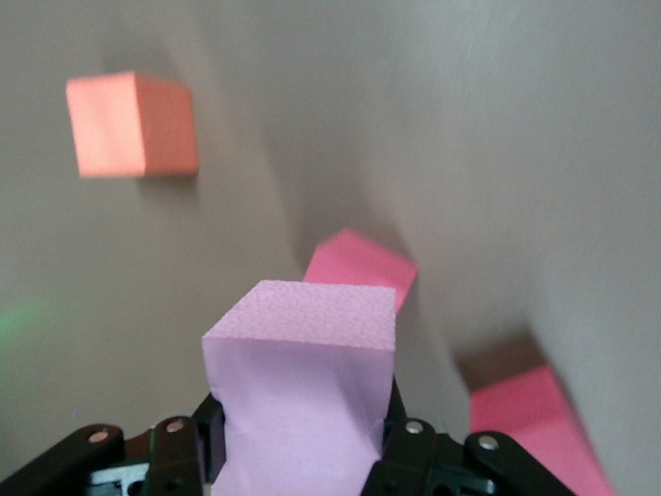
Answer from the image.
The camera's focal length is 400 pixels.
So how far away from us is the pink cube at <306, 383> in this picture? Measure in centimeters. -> approx. 12.0cm
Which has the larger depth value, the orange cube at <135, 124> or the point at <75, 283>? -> the point at <75, 283>
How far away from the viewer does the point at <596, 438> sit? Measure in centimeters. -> approx. 27.6cm
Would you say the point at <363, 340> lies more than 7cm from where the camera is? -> yes
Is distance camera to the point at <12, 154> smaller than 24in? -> yes
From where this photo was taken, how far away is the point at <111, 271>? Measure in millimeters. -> approx. 378mm
